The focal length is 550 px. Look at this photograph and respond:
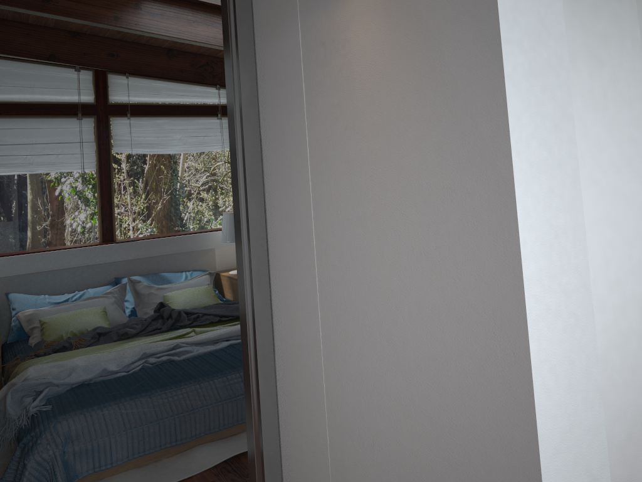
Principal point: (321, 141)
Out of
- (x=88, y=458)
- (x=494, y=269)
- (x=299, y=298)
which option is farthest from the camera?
(x=88, y=458)

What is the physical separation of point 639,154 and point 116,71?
183 inches

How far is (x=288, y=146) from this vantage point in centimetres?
131

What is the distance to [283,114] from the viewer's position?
1321mm

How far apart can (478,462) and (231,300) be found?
4477 mm

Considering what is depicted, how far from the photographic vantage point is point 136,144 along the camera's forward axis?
5.30 m

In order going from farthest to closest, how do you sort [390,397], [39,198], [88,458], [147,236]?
[147,236], [39,198], [88,458], [390,397]

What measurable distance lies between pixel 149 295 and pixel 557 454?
427 centimetres

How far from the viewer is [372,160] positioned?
103cm

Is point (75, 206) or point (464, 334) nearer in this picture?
point (464, 334)

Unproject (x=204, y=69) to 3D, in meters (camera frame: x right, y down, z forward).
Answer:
(-1.24, -0.76, 5.81)

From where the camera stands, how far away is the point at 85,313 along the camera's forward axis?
4.13 metres

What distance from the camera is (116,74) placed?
17.3 feet

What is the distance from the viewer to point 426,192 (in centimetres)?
91

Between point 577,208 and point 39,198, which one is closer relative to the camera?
point 577,208

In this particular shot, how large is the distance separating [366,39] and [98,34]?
15.7ft

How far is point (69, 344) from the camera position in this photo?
365 cm

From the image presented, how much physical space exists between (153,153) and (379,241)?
4690 millimetres

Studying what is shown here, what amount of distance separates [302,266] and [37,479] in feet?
6.93

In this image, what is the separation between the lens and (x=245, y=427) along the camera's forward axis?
119 inches

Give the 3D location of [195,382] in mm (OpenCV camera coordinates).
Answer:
(-697, 1335, 3034)

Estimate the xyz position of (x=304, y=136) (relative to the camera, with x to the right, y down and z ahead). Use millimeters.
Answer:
(-38, -12, 1239)
